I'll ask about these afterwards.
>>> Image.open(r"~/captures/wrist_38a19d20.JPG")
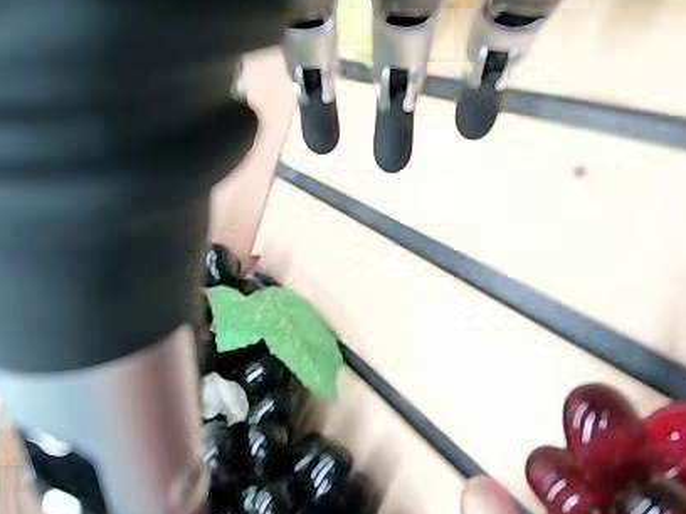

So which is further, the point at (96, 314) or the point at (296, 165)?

point at (296, 165)

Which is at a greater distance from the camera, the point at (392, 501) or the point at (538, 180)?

point at (392, 501)

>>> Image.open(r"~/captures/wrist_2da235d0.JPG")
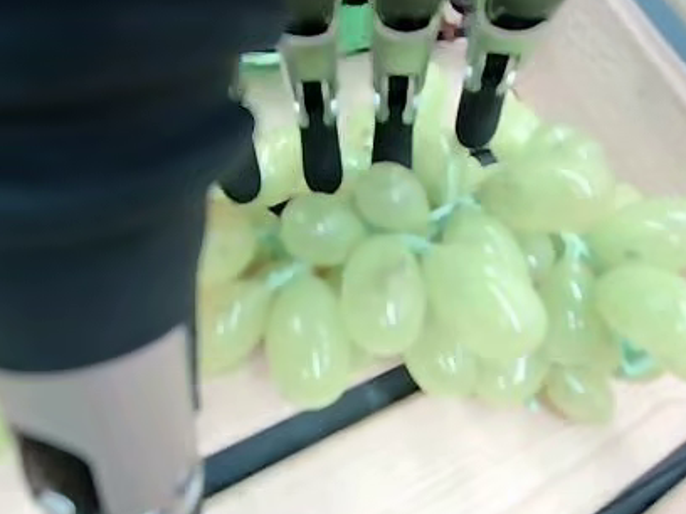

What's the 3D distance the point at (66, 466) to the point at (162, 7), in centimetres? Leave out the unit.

5.1

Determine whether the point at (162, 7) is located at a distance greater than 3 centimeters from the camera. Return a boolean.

True

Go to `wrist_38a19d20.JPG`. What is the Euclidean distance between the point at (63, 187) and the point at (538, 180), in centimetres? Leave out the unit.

18.8

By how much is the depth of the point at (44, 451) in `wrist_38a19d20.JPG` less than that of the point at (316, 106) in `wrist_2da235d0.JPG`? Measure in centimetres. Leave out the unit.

8.4

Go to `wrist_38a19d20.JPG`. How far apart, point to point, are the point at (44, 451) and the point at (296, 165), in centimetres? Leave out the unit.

28.6

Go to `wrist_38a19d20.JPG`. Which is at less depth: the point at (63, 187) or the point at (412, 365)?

point at (63, 187)

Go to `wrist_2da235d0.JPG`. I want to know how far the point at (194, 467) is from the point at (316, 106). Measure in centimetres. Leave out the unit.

10.7

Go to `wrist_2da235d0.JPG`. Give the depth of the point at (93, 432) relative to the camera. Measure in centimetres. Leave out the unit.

5.8

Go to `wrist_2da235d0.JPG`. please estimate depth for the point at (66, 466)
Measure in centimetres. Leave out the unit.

6.0

